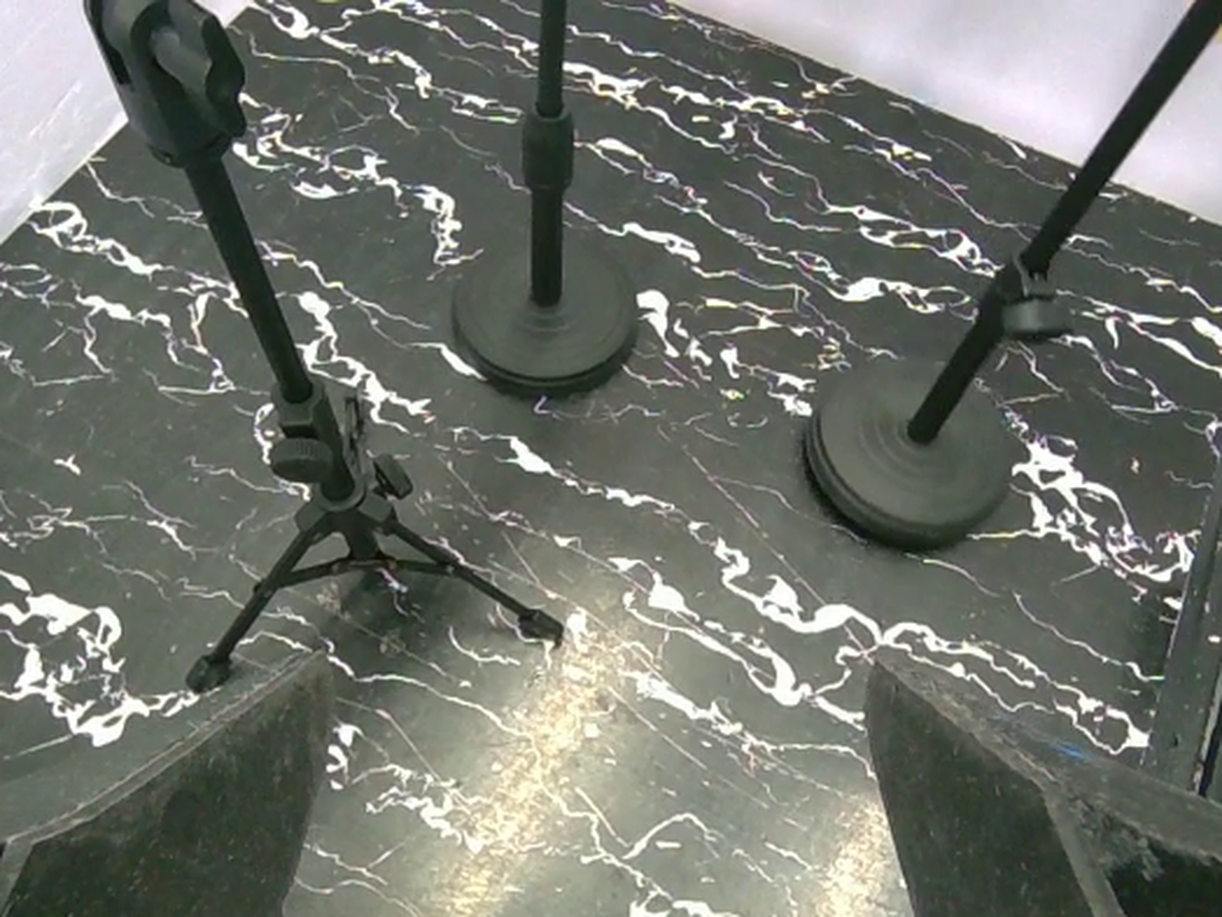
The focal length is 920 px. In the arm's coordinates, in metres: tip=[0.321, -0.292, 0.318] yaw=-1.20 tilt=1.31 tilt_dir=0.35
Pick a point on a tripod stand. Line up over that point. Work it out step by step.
Tripod stand: at (313, 444)
Spot straight below the gripper: (557, 883)
Error right in the picture ≈ -0.093 m
Error up in the picture ≈ 0.130 m
Picture right, in the arm's axes = (cos(yaw), sin(yaw)) = (cos(-1.20), sin(-1.20)) = (0.362, -0.932)
Picture up, in the arm's axes = (-sin(yaw), cos(yaw)) = (0.932, 0.362)
Move = error right × picture right + error up × picture up = -0.093 × (0.362, -0.932) + 0.130 × (0.932, 0.362) = (0.087, 0.134) m
New position = tip + move = (0.321, -0.292) + (0.087, 0.134) = (0.408, -0.158) m
Length of the move = √(0.087² + 0.134²) = 0.160 m
Lined up already (within 0.02 m)? 0.160 ≥ 0.02, so no
